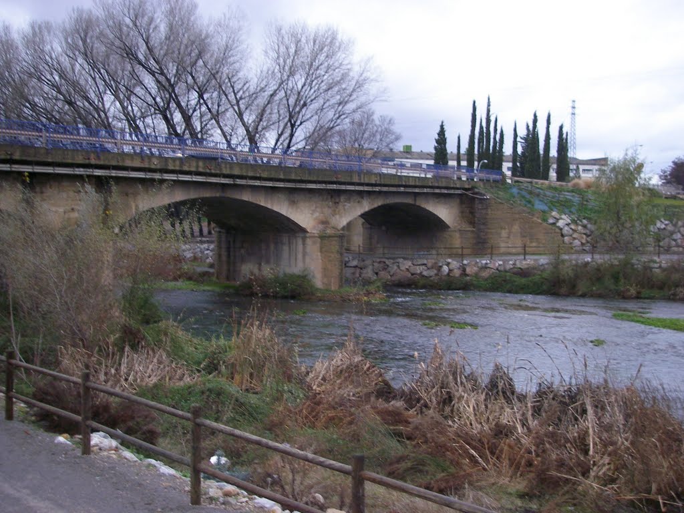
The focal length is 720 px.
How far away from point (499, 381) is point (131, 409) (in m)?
5.19

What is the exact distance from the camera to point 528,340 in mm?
19812

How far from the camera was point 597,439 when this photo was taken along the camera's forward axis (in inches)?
332

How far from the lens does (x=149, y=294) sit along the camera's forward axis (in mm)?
14055

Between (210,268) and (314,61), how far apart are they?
14164mm

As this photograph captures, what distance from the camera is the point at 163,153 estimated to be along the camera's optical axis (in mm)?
26922

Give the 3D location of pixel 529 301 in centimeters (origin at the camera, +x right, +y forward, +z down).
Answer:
(795, 3048, 191)

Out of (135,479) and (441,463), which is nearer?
(135,479)

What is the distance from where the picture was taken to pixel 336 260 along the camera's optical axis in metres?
33.5

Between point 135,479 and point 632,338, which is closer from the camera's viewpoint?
point 135,479

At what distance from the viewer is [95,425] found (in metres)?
6.95

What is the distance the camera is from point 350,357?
12305 mm

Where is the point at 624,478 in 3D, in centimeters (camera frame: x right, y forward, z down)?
(307, 783, 242)

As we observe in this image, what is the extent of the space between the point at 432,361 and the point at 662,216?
3815 centimetres

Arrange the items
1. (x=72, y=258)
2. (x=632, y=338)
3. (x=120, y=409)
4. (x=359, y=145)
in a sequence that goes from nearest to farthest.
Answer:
(x=120, y=409) → (x=72, y=258) → (x=632, y=338) → (x=359, y=145)

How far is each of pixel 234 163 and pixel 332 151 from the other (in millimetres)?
25802

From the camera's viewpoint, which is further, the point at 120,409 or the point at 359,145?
the point at 359,145

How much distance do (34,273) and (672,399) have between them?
9951mm

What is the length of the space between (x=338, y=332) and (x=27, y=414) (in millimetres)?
12805

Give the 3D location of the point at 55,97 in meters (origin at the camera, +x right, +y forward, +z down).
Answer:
(-16.16, 40.47, -8.97)

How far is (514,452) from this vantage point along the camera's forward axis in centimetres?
865

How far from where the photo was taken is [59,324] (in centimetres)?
1172

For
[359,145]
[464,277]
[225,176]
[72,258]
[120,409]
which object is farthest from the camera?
[359,145]
